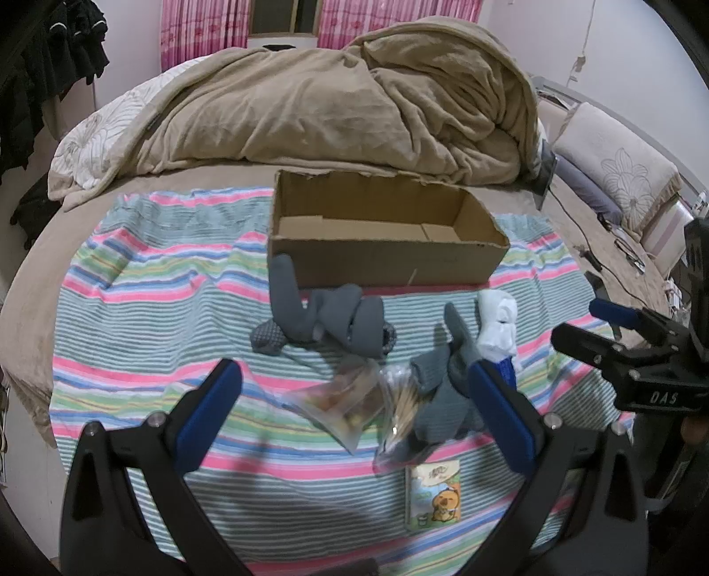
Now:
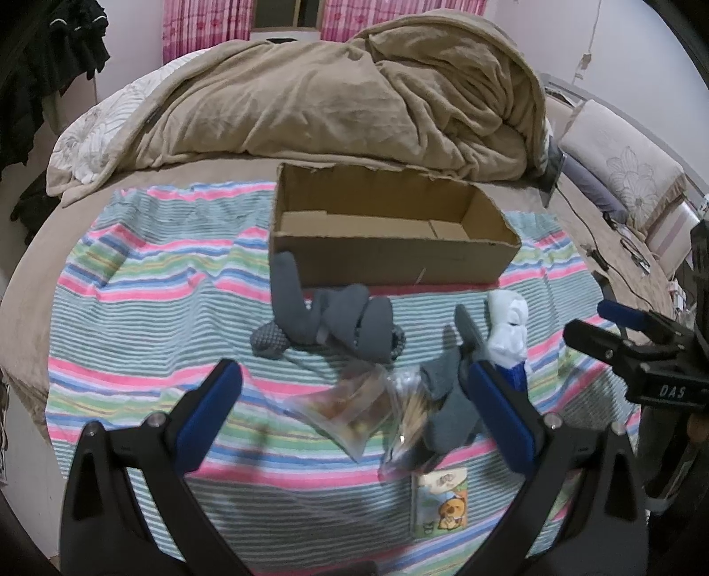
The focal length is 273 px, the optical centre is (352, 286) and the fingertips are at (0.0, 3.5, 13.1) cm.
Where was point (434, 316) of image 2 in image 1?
[426, 315]
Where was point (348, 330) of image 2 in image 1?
[342, 327]
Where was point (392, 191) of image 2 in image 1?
[386, 196]
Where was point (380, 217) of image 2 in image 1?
[374, 221]
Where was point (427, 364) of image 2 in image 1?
[417, 359]
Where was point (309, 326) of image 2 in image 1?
[306, 324]
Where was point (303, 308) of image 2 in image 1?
[300, 308]
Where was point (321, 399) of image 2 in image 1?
[317, 393]
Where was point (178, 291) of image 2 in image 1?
[180, 293]
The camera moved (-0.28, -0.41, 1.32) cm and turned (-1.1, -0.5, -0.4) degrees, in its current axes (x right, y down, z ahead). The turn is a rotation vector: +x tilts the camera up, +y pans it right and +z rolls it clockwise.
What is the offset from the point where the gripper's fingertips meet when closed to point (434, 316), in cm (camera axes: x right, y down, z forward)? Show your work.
In image 1: (426, 315)
Lens distortion: small
Without the rotation = (426, 315) rotated by (1.1, 0.5, 0.4) degrees = (428, 310)
Disparity in x = 428 - 434 = -6 px, too small to triangulate
Depth ≈ 25.6 cm
Right of the camera ≈ 8.0 cm
Down from the camera ≈ 2.9 cm
Offset = (right, down, depth) - fingertips = (8.0, 2.9, 25.6) - (0.0, 3.5, 13.1) = (8.0, -0.6, 12.5) cm
Between the fingers? no
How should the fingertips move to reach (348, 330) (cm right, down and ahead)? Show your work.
In image 1: (342, 327)
Lens distortion: small
Without the rotation = (342, 327) rotated by (1.1, 0.5, 0.4) degrees = (344, 322)
Disparity in y = 322 - 330 = -8 px, too small to triangulate
Depth ≈ 18.1 cm
Right of the camera = (x - centre x) · depth / focal length = (348 - 352) · 18.1 / 273 = -0.3 cm
Down from the camera = (y - centre y) · depth / focal length = (330 - 286) · 18.1 / 273 = 2.9 cm
Offset = (right, down, depth) - fingertips = (-0.3, 2.9, 18.1) - (0.0, 3.5, 13.1) = (-0.3, -0.6, 5.0) cm
Between the fingers? no
